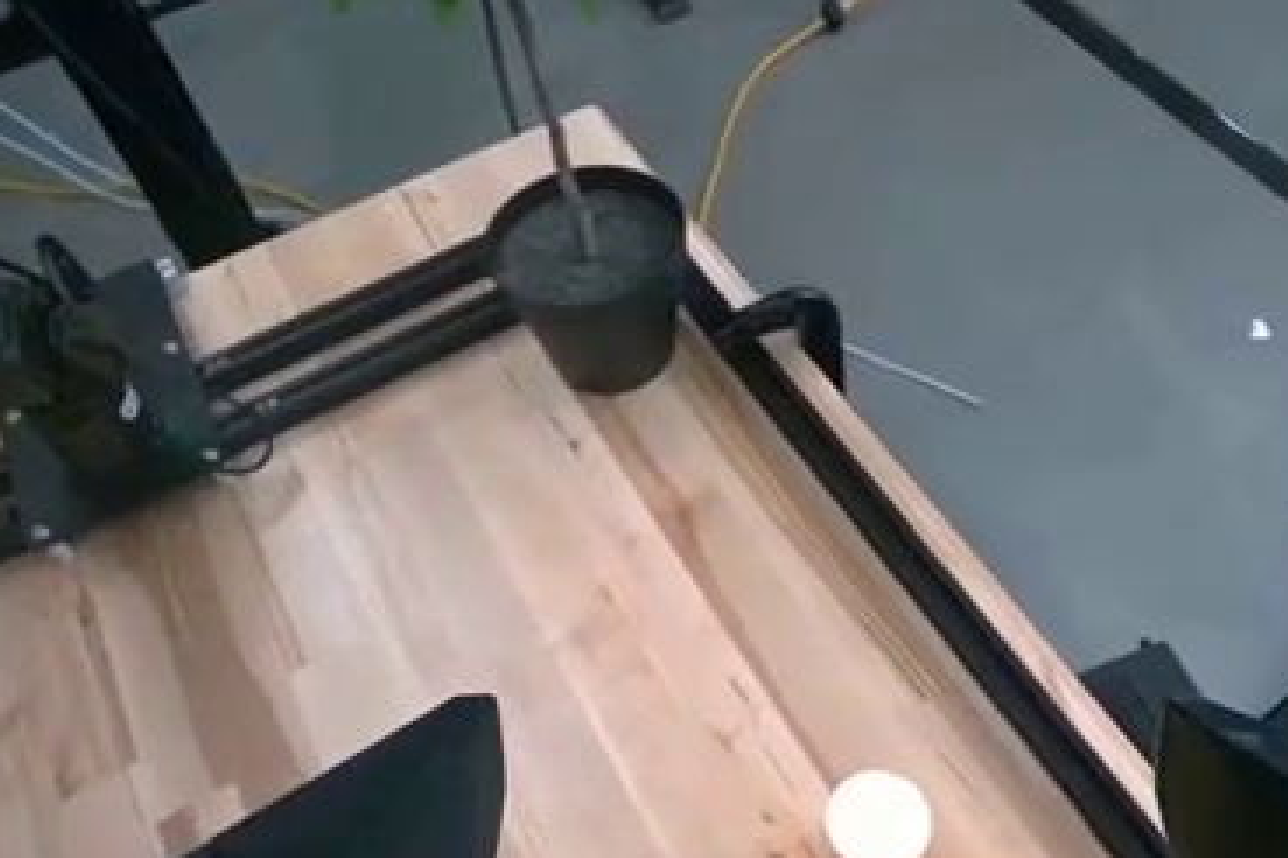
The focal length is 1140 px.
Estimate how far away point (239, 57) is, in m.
2.481
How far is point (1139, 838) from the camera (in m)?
0.530
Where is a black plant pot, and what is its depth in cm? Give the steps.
Position in the image: (593, 302)
Opposite edges: (525, 325), (685, 218)
Size in pixels = √((685 − 525)² + (325 − 218)²) = 192 px
True size ≈ 11.5 cm
Depth = focal length × true size / size in pixels = 1140 × 11.5 / 192 = 68.3 cm
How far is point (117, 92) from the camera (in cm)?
103.8
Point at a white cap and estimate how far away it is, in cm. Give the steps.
Position in the image: (880, 807)
Opposite edges: (827, 822), (932, 822)
Size in pixels = 932 − 827 = 105 px
True size ≈ 4.5 cm
Depth = focal length × true size / size in pixels = 1140 × 4.5 / 105 = 48.9 cm
